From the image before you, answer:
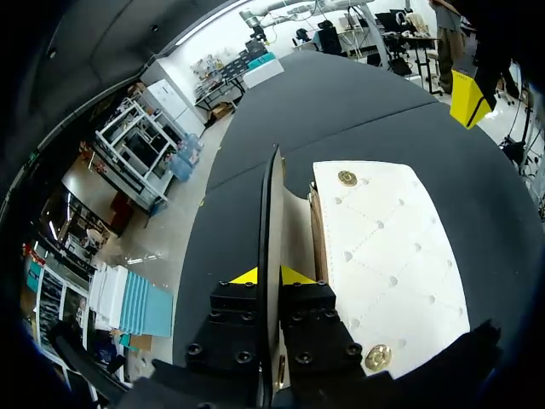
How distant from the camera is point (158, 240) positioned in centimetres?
226.9

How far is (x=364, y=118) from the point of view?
1.112 ft

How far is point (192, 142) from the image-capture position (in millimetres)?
3253

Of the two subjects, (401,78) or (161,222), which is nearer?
(401,78)

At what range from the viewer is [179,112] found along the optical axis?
3595 millimetres

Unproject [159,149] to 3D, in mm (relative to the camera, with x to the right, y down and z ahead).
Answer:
(-2309, -1097, 3069)

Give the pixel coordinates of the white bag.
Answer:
[388,256]

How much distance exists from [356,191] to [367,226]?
0.036 metres

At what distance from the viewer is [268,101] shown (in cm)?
72.1

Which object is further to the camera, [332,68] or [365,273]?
[332,68]

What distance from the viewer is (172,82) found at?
3412 millimetres

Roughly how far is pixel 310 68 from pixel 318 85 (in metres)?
0.415

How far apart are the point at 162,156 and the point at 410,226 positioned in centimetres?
403.3

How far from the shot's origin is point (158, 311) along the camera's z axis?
1.187m

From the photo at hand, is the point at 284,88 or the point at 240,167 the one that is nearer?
the point at 240,167

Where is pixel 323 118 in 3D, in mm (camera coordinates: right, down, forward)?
(131, -219, 416)

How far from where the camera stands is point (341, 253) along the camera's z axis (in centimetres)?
11.5

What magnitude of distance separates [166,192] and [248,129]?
3.301m
